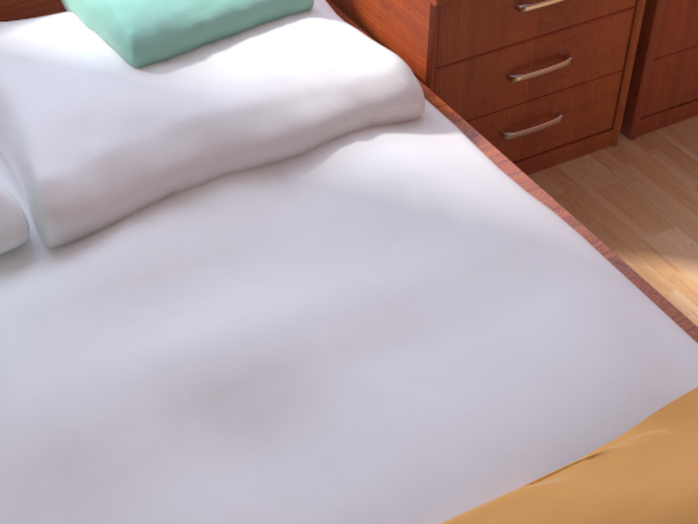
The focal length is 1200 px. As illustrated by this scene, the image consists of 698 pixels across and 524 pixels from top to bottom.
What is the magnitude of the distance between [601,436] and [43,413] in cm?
62

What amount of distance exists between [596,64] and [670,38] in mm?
162

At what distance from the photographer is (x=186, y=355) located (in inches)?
55.1

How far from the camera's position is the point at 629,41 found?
2.14m

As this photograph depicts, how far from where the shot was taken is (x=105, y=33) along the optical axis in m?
1.78

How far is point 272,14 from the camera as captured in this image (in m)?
1.82

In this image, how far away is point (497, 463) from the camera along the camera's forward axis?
130 centimetres

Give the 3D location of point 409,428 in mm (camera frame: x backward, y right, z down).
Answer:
(-1328, 66, 184)

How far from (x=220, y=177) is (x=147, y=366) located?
0.38 m

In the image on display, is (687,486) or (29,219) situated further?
(29,219)

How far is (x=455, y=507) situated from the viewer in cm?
125

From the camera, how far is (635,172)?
2.23 metres

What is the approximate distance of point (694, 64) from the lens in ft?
7.46

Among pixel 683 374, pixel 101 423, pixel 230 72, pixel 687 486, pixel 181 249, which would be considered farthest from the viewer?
pixel 230 72

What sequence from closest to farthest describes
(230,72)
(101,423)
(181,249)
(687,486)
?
1. (687,486)
2. (101,423)
3. (181,249)
4. (230,72)

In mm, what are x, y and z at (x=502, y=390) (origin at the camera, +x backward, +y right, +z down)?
(-1391, 176, 148)

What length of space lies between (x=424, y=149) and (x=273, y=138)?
0.71 feet

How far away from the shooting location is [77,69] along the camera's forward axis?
5.71 feet

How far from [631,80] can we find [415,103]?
63cm

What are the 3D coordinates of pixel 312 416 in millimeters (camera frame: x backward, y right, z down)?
(-1354, -42, 175)

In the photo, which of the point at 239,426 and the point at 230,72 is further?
the point at 230,72

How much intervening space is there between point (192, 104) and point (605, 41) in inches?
31.7
